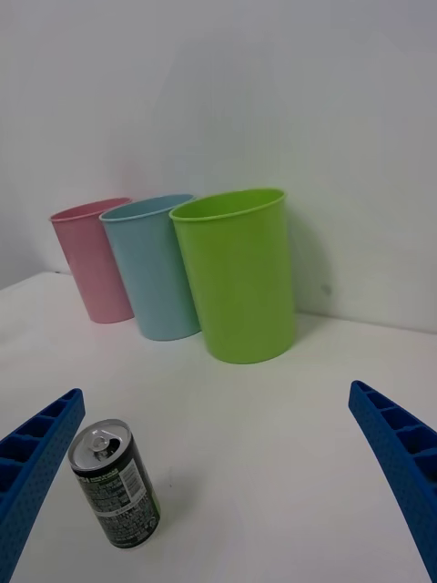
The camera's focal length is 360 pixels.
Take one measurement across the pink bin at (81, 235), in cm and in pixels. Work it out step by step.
Real size ~ 25.9 cm
Edges: (89, 203), (113, 321)
Apparent size = sqrt((113 - 89)**2 + (321 - 203)**2) = 120 px
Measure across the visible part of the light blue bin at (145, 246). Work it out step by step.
Real size ~ 26.6 cm
Edges: (145, 199), (173, 339)
Apparent size = sqrt((173 - 145)**2 + (339 - 199)**2) = 143 px
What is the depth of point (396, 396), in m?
0.417
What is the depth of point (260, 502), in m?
0.330
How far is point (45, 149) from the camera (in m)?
0.864
